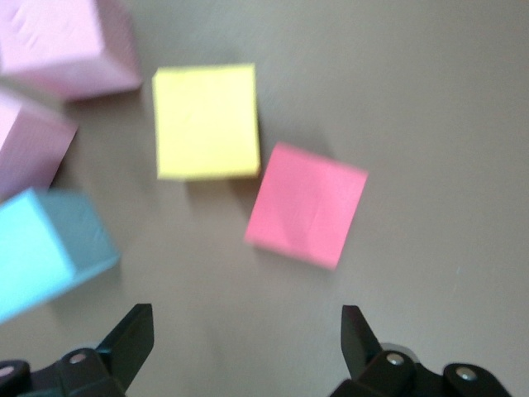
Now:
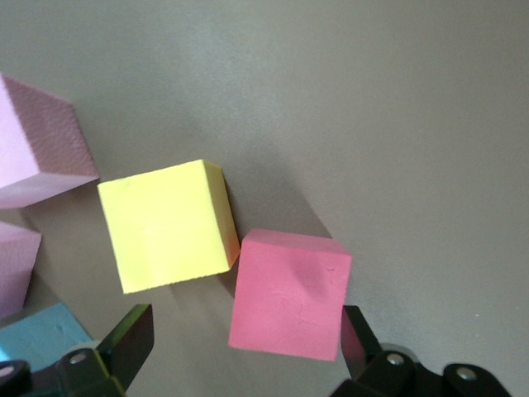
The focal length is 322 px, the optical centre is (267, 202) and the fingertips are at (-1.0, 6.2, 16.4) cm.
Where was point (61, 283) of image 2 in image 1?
[88, 175]
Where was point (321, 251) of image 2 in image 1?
[340, 169]
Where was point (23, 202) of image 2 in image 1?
[70, 91]
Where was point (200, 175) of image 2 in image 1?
[248, 80]
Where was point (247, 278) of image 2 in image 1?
[272, 181]
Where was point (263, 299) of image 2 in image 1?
[282, 202]
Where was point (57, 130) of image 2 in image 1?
[117, 28]
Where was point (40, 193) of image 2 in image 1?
[88, 87]
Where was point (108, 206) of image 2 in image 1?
[161, 93]
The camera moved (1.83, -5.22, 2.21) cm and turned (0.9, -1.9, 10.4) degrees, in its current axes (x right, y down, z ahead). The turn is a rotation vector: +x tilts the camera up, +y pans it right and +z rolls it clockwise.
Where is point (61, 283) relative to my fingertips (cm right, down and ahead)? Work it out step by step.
In image 1: (88, 175)
Lens distortion: small
With the camera's turn undone = (88, 175) rotated by (-0.9, 1.9, -10.4) degrees = (100, 212)
Shift in y = 212 − 283 = -71 px
Pixels from centre = 212 − 202 = 10 px
Depth = (focal length × move down − pixels from centre × move ahead) ÷ shift = (322 × (-5.22) − 10 × 2.21) ÷ (-71) = (-1680.84 − 22.1) ÷ (-71) = -1702.94 ÷ (-71) = 24.0 cm
Right of the camera ≈ -15.6 cm
Down from the camera ≈ 6.1 cm
Offset = (right, down, depth) − fingertips = (-15.6, 6.1, 24.0) − (-1.0, 6.2, 16.4) = (-14.6, -0.1, 7.6) cm
Between the fingers? no
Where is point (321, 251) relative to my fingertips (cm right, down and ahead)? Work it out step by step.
In image 1: (340, 169)
Lens distortion: small
With the camera's turn undone = (340, 169) rotated by (-0.9, 1.9, -10.4) degrees = (344, 160)
Shift in y = 160 − 251 = -91 px
Pixels from centre = 160 − 202 = -42 px
Depth = (focal length × move down − pixels from centre × move ahead) ÷ shift = (322 × (-5.22) − (-42) × 2.21) ÷ (-91) = (-1680.84 − (-92.82)) ÷ (-91) = -1588.02 ÷ (-91) = 17.5 cm
Right of the camera = (x − centre x) × depth ÷ focal length = (321 − 267) × 17.5 ÷ 322 = 2.9 cm
Down from the camera = (y − centre y) × depth ÷ focal length = (251 − 202) × 17.5 ÷ 322 = 2.7 cm
Offset = (right, down, depth) − fingertips = (2.9, 2.7, 17.5) − (-1.0, 6.2, 16.4) = (3.9, -3.5, 1.1) cm
Between the fingers? no
